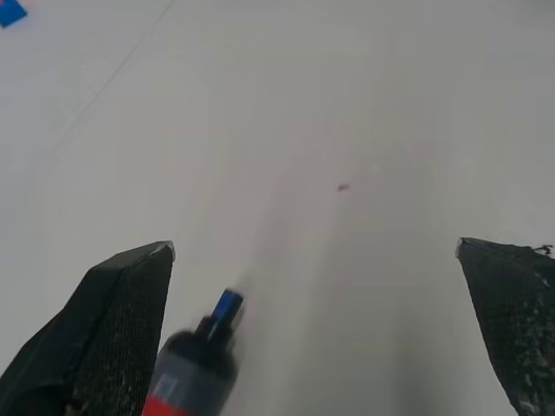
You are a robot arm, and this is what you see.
Which of pixel 526,369 or pixel 251,334 is the shorter distance from the camera? Answer: pixel 526,369
Pick the farther one: pixel 166,20 or pixel 327,217. Answer: pixel 166,20
What is the true 3D distance from pixel 526,369 to pixel 34,344? Answer in cm. No need to be exact. Number only. Answer: 8
Estimate the distance between the camera and pixel 34,344. Answer in cm. No need to be exact. Number only. Answer: 6
Can you tell how far pixel 348,229 is from the camera? Answer in cm. No need to be exact. Number only. Answer: 22
